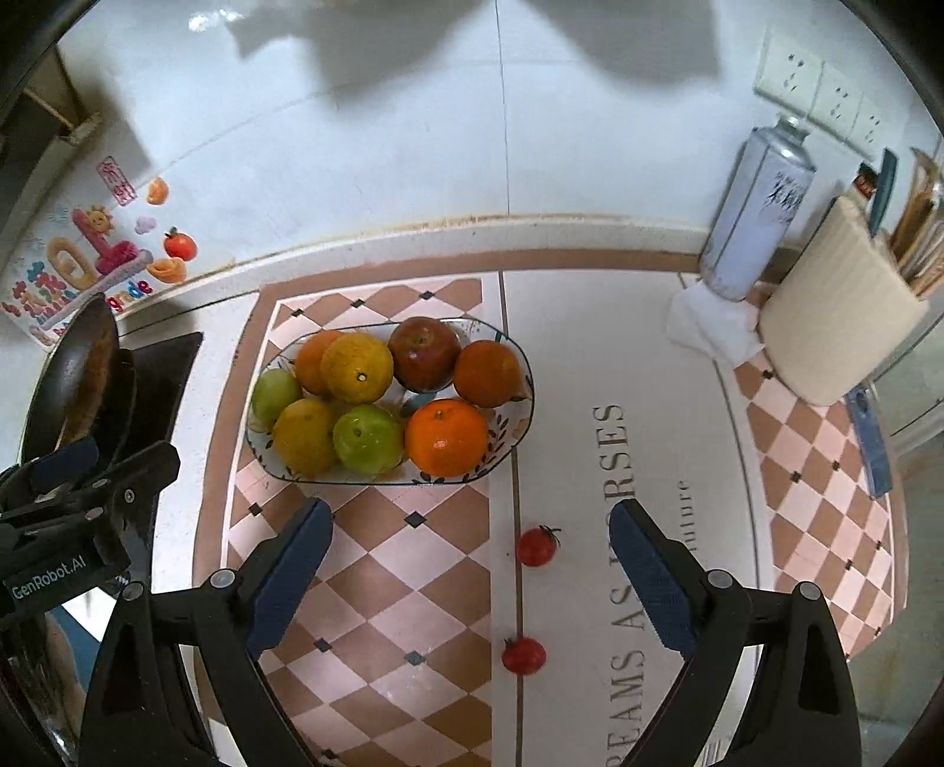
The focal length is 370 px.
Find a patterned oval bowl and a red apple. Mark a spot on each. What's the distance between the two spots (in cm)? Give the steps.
Patterned oval bowl: at (514, 433), depth ≈ 29.2 cm
Red apple: at (423, 353), depth ≈ 28.8 cm
Offset across the image ≈ 9.6 cm
Depth offset = 29.2 − 28.8 = 0.4 cm
Total distance = √(offset across the image² + depth offset²) = √(9.6² + 0.4²) = 9.6 cm
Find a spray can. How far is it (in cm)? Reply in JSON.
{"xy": [757, 212], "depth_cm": 24.8}
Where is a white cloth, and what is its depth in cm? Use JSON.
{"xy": [708, 325], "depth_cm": 33.0}
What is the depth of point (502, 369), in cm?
27.9
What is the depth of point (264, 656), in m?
0.239
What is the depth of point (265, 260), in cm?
40.7
